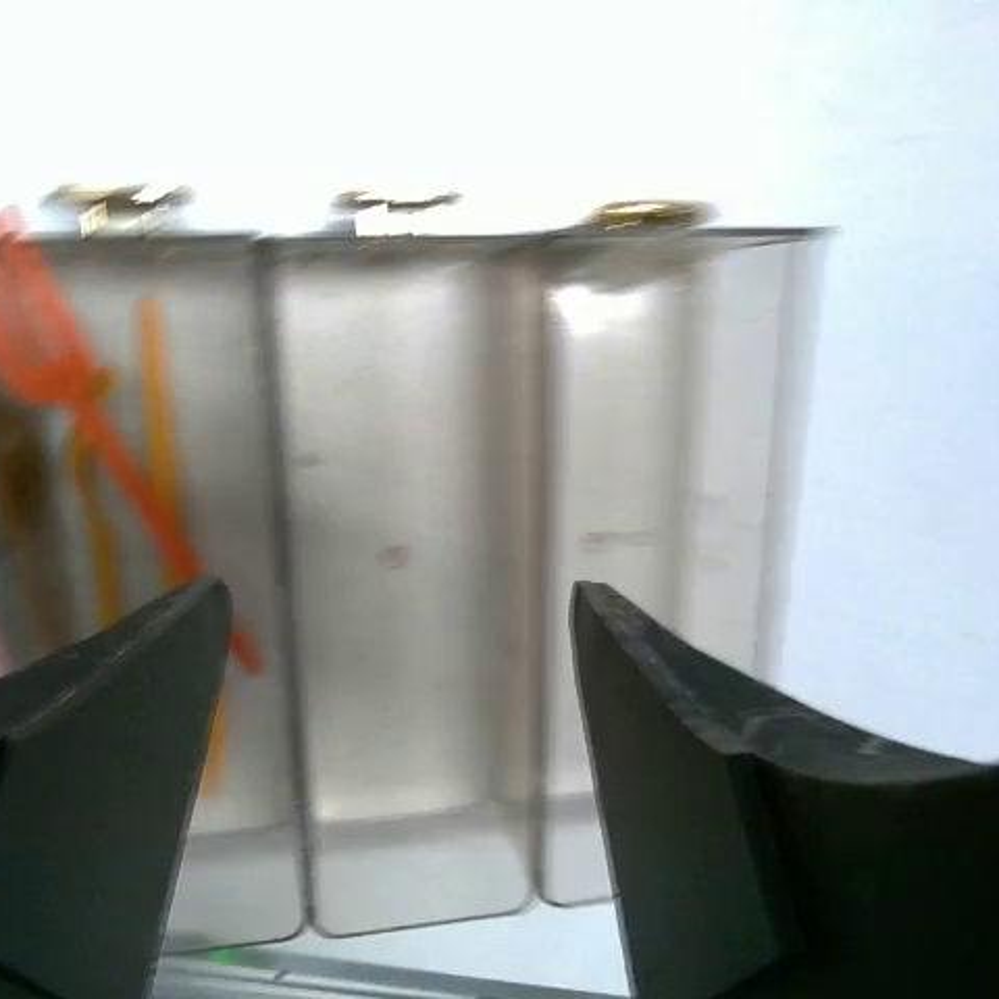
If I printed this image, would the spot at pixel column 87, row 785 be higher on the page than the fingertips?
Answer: no
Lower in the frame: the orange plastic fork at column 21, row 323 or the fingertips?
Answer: the fingertips
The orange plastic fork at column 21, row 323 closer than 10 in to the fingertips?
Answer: yes
